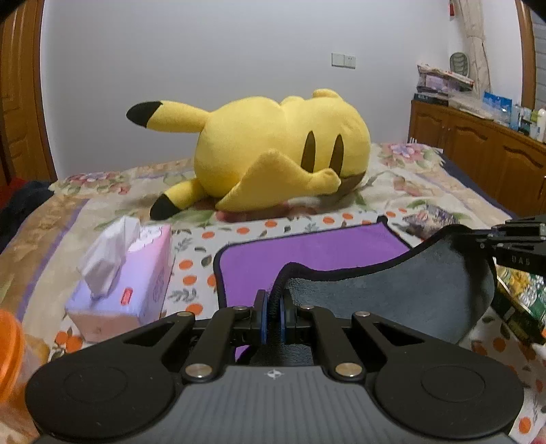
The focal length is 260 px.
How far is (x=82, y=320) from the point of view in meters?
0.19

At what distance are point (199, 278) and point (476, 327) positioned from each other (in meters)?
0.36

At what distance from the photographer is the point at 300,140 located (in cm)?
48.0

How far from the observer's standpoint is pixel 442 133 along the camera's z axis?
4.356 feet

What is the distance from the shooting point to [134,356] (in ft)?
0.20

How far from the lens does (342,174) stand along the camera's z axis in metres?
0.51

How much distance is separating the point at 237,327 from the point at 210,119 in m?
0.46

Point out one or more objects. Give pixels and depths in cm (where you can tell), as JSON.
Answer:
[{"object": "floral bedspread", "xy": [427, 191], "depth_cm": 62.6}, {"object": "pink tissue box", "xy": [126, 283], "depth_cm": 21.9}, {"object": "big yellow plush toy", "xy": [273, 154], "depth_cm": 38.5}, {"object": "towel", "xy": [307, 260]}]

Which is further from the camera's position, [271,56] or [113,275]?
[271,56]

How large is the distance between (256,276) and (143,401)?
27.5 centimetres

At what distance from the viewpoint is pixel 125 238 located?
256 mm

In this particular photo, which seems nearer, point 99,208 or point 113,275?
point 113,275

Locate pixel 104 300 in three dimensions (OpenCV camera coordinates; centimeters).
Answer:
(-16.4, 6.0, 19.8)

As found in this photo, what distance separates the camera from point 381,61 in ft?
4.40

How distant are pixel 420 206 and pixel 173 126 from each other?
1.887ft

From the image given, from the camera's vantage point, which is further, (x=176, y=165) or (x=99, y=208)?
(x=176, y=165)

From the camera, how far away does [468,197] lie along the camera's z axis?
2.005 feet

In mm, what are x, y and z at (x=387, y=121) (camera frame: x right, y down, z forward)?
(818, -845, 1601)
